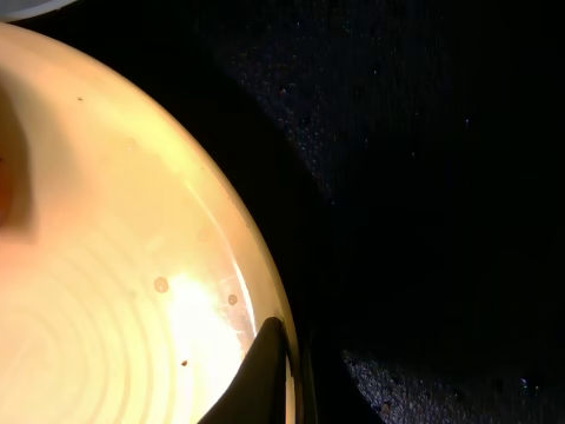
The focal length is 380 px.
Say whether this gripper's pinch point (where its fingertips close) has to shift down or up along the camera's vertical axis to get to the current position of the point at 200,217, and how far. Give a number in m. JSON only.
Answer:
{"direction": "up", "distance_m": 0.033}

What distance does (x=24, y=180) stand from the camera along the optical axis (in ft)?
0.36

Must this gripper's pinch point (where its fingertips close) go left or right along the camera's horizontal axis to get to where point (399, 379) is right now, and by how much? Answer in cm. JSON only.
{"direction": "right", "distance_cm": 2.9}

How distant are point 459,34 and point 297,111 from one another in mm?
42

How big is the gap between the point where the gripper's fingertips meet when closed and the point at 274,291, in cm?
1.5

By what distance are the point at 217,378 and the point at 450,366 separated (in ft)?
0.20

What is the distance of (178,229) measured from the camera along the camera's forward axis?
0.10 meters

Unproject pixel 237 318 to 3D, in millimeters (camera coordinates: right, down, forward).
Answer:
(-12, 28, 101)

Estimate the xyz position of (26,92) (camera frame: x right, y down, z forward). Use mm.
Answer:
(-70, -33, 104)

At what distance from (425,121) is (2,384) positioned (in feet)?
0.48

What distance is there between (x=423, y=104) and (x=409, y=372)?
0.225 feet

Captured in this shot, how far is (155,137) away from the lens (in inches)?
3.98

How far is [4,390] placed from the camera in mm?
120

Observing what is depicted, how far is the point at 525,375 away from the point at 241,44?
0.361 feet

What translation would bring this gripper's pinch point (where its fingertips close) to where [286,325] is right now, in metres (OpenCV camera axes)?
(-0.001, -0.007, -0.003)

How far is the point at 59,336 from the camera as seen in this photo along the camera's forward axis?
114mm

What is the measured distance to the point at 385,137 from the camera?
0.309 feet

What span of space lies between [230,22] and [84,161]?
0.179 ft

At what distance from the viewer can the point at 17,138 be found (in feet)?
0.35

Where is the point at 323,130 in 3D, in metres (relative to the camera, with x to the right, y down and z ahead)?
(0.010, -0.021, 0.097)

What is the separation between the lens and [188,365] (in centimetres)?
10.6

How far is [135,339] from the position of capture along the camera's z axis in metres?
0.11
